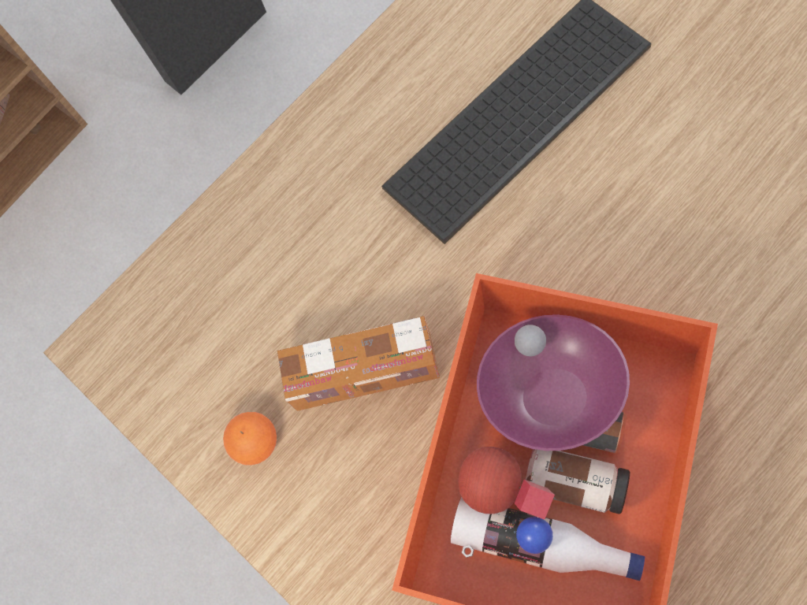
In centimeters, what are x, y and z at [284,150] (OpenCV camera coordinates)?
(-18.0, -23.1, 144.1)

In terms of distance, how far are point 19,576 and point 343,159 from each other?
141.1cm

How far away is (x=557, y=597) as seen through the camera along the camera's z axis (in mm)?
1177

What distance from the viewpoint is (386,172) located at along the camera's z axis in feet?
4.613

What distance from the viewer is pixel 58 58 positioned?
2.688 metres

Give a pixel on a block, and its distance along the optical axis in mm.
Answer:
(534, 499), 1112 mm

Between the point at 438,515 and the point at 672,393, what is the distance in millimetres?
344

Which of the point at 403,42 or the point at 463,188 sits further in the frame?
the point at 403,42

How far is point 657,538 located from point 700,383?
8.18 inches

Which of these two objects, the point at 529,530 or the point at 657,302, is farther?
the point at 657,302

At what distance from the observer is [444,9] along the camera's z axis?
1.487 m

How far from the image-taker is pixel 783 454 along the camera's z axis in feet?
3.939

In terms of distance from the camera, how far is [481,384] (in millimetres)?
1184

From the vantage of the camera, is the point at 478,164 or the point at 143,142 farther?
the point at 143,142

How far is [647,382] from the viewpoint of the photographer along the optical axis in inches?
49.23

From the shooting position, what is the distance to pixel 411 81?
1452 mm

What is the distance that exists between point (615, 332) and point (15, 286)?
5.791 feet

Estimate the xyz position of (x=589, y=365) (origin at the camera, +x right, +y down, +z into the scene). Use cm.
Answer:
(23.5, 8.0, 120.4)

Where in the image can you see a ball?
(534,535)
